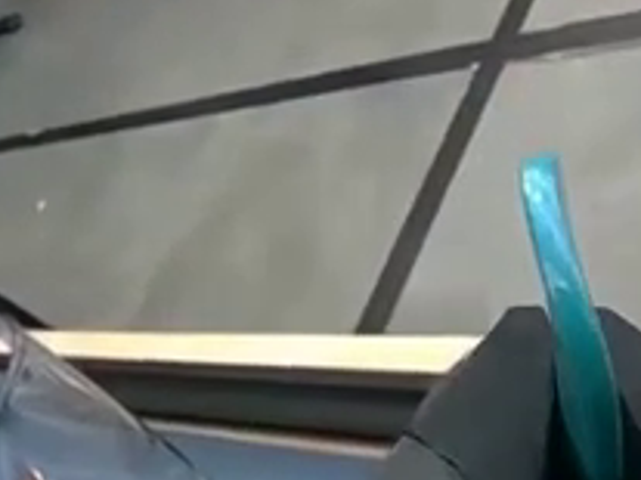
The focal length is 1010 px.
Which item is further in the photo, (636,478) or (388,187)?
(388,187)

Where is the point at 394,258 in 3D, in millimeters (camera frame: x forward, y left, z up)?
(1789, -136, -31)

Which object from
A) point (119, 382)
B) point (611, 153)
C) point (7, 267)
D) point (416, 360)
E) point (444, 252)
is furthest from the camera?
point (7, 267)

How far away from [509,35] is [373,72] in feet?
1.238

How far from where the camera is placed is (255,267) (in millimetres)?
2090

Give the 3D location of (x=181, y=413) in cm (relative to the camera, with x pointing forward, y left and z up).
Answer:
(41.9, 5.3, -6.8)

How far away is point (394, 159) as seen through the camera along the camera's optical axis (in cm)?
197.5

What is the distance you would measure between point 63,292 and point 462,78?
3.916 ft

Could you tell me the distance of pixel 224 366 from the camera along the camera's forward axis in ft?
1.343

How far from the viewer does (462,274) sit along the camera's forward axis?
5.401ft

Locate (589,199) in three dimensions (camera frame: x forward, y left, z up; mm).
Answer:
(1547, -426, 63)

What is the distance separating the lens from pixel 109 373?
0.469 metres

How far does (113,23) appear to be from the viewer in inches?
141.05

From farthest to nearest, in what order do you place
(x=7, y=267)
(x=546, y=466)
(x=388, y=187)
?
(x=7, y=267) > (x=388, y=187) > (x=546, y=466)

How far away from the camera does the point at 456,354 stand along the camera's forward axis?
0.326m

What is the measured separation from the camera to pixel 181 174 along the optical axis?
2.570 m

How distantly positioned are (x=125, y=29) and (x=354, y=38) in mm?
1313

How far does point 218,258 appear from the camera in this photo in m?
2.203

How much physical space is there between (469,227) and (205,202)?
863 millimetres

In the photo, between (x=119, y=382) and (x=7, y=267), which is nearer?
(x=119, y=382)

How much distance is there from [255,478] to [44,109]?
3296 mm

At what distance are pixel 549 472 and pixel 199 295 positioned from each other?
6.917 feet

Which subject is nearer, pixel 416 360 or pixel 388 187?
pixel 416 360
